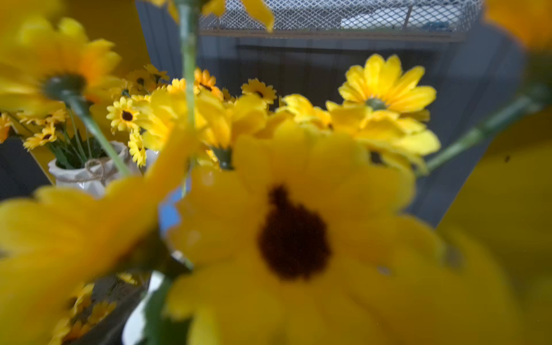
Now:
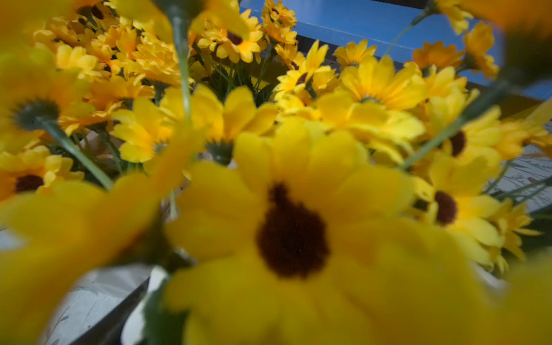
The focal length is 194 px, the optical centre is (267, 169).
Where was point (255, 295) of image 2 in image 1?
moved
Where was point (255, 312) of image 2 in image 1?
moved
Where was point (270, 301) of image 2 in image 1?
moved
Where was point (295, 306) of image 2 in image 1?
moved
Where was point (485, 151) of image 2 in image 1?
out of view
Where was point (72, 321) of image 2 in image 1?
out of view
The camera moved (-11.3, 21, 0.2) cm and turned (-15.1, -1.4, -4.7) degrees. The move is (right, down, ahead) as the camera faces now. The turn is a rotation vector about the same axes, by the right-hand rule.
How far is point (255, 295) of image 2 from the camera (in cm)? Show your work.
In image 1: it moved, so can't triangulate
Depth ≈ 5.0 cm
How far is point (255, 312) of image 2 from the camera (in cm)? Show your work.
In image 1: it moved, so can't triangulate
Depth ≈ 4.7 cm
